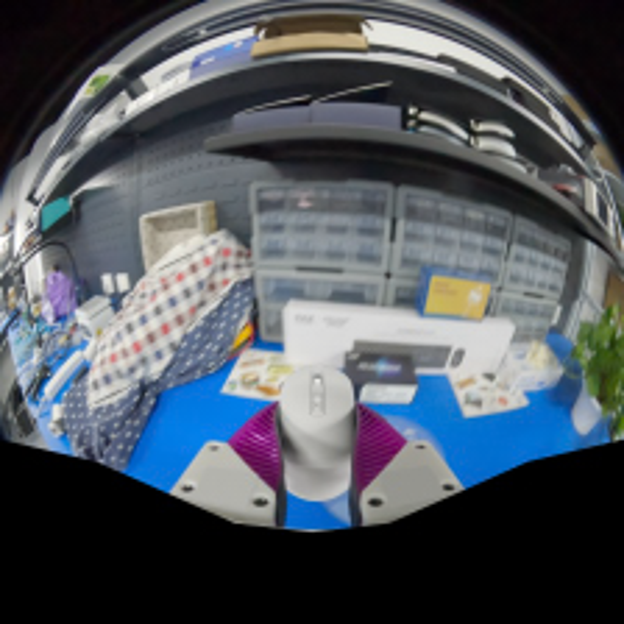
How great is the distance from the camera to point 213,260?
0.50 meters

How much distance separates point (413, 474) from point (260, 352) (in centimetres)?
53.1

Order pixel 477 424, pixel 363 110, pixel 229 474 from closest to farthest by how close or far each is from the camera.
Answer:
1. pixel 229 474
2. pixel 363 110
3. pixel 477 424

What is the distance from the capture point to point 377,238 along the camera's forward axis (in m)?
0.45

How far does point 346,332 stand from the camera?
481 mm

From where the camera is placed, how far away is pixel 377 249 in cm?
46.5

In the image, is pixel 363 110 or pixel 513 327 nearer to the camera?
pixel 363 110

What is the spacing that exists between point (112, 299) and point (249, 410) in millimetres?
914

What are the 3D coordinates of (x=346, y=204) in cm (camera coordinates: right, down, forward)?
(6.6, -20.4, 43.3)

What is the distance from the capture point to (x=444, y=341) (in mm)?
456

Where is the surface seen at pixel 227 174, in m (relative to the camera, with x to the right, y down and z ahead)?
(-0.243, -0.390, 0.583)

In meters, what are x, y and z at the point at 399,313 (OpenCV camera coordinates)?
(0.174, 0.004, 0.466)

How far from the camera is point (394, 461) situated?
8.3 centimetres

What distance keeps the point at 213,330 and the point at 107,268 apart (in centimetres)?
85.9

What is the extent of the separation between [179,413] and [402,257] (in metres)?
0.54

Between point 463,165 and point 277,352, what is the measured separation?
1.861ft

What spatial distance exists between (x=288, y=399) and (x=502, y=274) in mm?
558

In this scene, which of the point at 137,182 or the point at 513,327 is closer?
the point at 513,327

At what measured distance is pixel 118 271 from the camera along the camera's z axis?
80.6cm

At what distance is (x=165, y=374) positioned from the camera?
429mm

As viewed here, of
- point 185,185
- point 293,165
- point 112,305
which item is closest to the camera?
point 293,165

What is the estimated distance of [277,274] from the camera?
0.52 m

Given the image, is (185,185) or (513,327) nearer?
(513,327)
